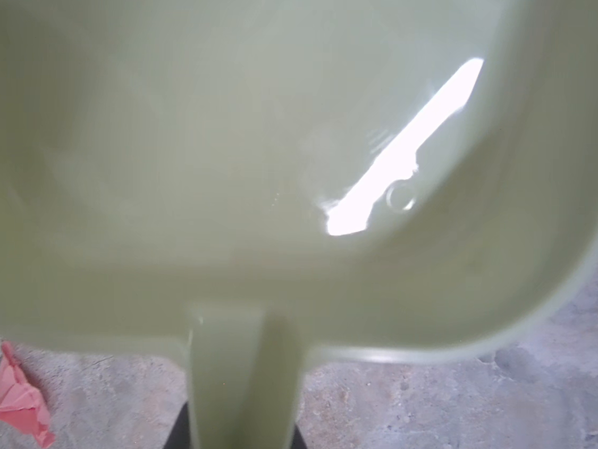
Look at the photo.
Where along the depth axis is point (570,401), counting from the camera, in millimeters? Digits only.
225
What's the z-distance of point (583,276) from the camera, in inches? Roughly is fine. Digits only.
8
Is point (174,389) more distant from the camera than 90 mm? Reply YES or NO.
YES
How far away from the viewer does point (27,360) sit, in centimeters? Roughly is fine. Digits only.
21
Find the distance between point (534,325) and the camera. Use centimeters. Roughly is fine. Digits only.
21
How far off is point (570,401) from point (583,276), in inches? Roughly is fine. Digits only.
3
